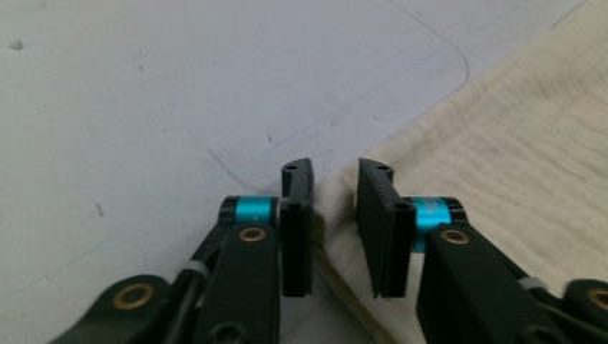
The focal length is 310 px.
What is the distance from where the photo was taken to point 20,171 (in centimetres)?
11.2

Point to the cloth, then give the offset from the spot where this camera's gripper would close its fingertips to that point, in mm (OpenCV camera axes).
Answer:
(502, 158), offset (78, -13, 22)

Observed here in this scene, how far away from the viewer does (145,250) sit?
10.1cm

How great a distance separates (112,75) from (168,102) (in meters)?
0.031

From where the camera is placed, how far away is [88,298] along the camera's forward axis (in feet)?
0.303

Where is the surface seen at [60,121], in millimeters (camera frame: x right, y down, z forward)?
(-98, -21, 125)

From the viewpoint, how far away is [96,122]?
0.126 metres

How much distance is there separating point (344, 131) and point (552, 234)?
9.0cm

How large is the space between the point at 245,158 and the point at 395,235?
0.232 ft

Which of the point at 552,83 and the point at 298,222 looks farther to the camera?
the point at 552,83

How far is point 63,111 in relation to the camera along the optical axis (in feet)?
0.418

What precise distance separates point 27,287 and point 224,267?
7.6 centimetres

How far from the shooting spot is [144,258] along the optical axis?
0.100m

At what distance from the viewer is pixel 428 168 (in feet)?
0.397

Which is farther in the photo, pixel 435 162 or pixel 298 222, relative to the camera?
pixel 435 162

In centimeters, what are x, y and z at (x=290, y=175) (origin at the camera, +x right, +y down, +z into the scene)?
(-0.4, 0.1, 9.0)

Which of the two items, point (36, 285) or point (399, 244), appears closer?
point (399, 244)

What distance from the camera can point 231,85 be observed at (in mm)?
144
